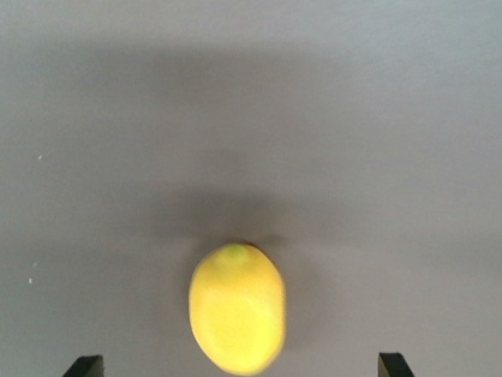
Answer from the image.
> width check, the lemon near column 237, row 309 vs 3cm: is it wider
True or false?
true
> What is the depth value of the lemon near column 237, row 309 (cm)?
28.5cm
